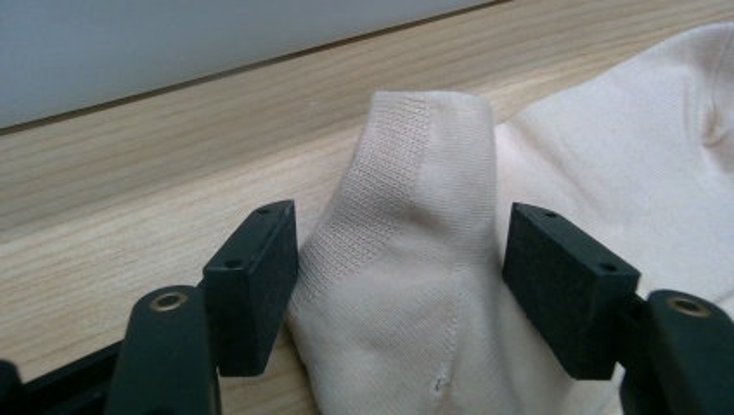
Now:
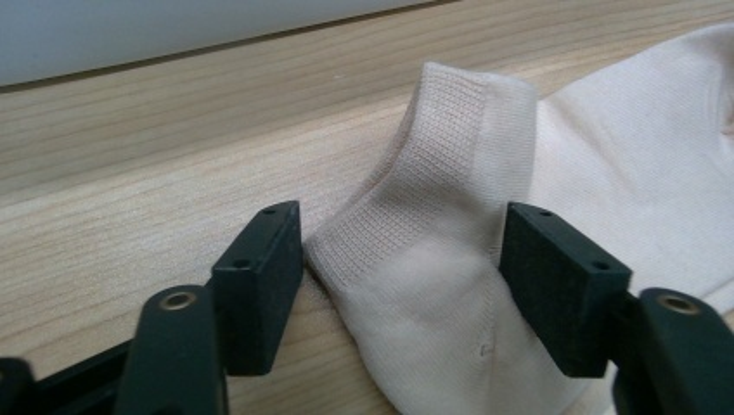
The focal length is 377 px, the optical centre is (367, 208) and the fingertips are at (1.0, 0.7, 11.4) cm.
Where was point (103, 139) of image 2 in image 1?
[80, 178]
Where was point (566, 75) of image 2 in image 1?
[548, 88]
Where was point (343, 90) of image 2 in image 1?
[319, 117]
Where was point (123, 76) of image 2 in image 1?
[102, 116]
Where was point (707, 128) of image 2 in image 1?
[684, 141]
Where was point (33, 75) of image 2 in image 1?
[12, 120]
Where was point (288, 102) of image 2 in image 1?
[263, 132]
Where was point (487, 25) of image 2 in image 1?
[466, 42]
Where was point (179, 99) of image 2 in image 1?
[156, 135]
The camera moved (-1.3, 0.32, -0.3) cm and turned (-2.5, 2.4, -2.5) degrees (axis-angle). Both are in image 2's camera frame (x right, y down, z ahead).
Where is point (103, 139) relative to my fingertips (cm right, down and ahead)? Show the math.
Match in image 1: (80, 178)
Lens distortion: small
With the camera's turn undone = (80, 178) rotated by (2.5, -2.4, 2.5) degrees = (55, 147)
Disparity in x = 55 - 103 = -48 px
Pixels from centre = 55 - 367 = -312 px
Depth = (focal length × move right - pixels from centre × move ahead) / disparity = (377 × (-1.3) - (-312) × (-0.3)) / (-48) = (-490.1 - 93.6) / (-48) = -583.7 / (-48) = 12.2 cm
Right of the camera ≈ -8.7 cm
Down from the camera ≈ -2.3 cm
From the fingertips = (right, down, depth) - fingertips = (-8.7, -2.3, 12.2) - (1.0, 0.7, 11.4) = (-9.7, -3.0, 0.8) cm
Would closing now pinch that exact spot? no
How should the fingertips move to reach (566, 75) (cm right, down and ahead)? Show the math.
Match in image 1: (548, 88)
Lens distortion: small
With the camera's turn undone = (548, 88) rotated by (2.5, -2.4, 2.5) degrees = (537, 80)
Disparity in x = 537 - 566 = -29 px
Pixels from centre = 537 - 367 = 170 px
Depth = (focal length × move right - pixels from centre × move ahead) / disparity = (377 × (-1.3) - 170 × (-0.3)) / (-29) = (-490.1 - (-51)) / (-29) = -439.1 / (-29) = 15.1 cm
Right of the camera = (x - centre x) × depth / focal length = (566 - 367) × 15.1 / 377 = 8.0 cm
Down from the camera = (y - centre y) × depth / focal length = (75 - 208) × 15.1 / 377 = -5.3 cm
From the fingertips = (right, down, depth) - fingertips = (8.0, -5.3, 15.1) - (1.0, 0.7, 11.4) = (7.0, -6.0, 3.7) cm
Would closing now pinch that exact spot? no
